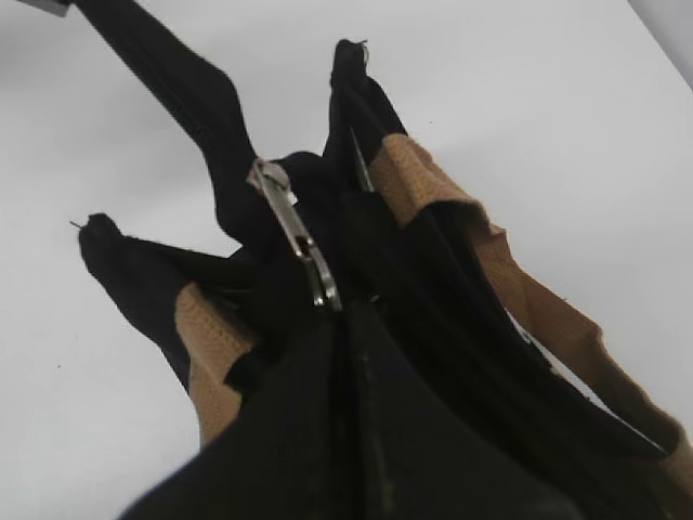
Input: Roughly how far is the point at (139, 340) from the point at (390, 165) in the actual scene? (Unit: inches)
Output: Just about 8.7 in.
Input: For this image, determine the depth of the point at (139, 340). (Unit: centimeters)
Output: Roughly 32.6 cm.
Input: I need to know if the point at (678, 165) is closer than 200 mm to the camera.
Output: No
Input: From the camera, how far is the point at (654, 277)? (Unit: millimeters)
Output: Depth: 338 mm.
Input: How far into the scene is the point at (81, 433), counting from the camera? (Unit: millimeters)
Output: The point at (81, 433) sits about 311 mm away.
